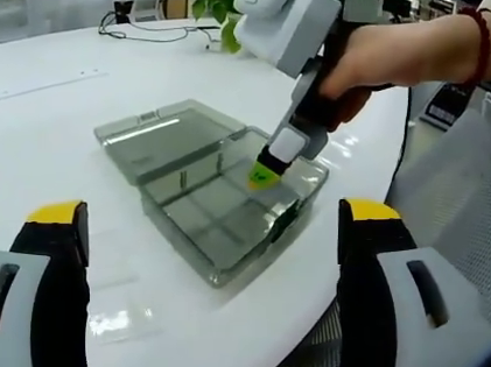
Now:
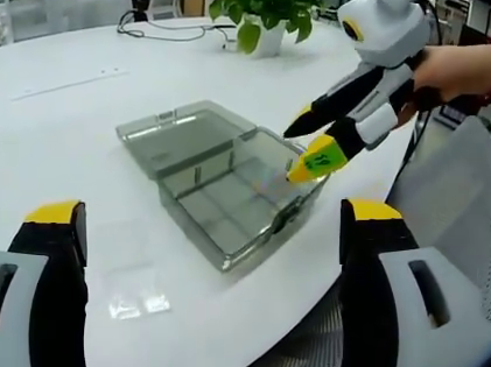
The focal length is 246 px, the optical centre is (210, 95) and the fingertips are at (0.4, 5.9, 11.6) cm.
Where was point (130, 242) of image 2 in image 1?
[111, 255]
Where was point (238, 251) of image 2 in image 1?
[231, 263]
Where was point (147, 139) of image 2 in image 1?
[128, 142]
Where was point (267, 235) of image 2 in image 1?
[264, 245]
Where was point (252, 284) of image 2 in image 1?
[248, 298]
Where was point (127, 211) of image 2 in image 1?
[108, 220]
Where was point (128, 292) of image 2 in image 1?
[112, 310]
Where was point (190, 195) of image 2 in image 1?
[176, 201]
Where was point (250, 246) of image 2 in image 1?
[244, 257]
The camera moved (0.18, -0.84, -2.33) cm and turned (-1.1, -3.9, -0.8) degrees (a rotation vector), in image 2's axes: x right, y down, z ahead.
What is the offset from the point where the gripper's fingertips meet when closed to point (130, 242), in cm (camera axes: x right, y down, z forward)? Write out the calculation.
Same point in image 1: (111, 255)
Lens distortion: too large to triangulate
Depth ≈ 20.1 cm
Right of the camera ≈ -8.0 cm
Down from the camera ≈ 14.5 cm
Offset = (right, down, depth) - fingertips = (-8.0, 14.5, 20.1) - (0.4, 5.9, 11.6) = (-8.4, 8.6, 8.5) cm
Between the fingers? no
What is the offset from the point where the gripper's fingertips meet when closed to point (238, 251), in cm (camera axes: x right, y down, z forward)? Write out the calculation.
Same point in image 1: (231, 263)
Lens distortion: too large to triangulate
Depth ≈ 16.3 cm
Right of the camera ≈ 2.1 cm
Down from the camera ≈ 12.1 cm
Offset = (right, down, depth) - fingertips = (2.1, 12.1, 16.3) - (0.4, 5.9, 11.6) = (1.7, 6.2, 4.7) cm
Between the fingers? no
